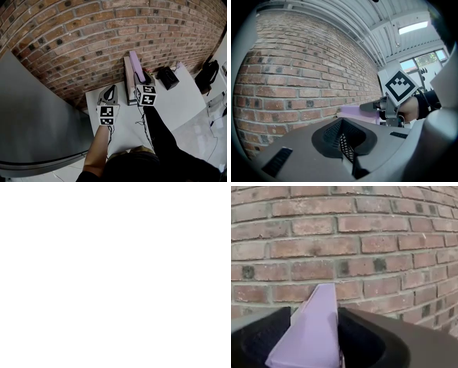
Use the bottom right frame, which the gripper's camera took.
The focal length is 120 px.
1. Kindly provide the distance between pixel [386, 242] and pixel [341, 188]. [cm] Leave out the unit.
20.6
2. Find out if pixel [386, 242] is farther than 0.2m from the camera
Yes
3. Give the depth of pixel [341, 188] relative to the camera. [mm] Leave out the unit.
291
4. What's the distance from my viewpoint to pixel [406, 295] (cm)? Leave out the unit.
38.0
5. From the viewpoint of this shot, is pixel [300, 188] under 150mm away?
No
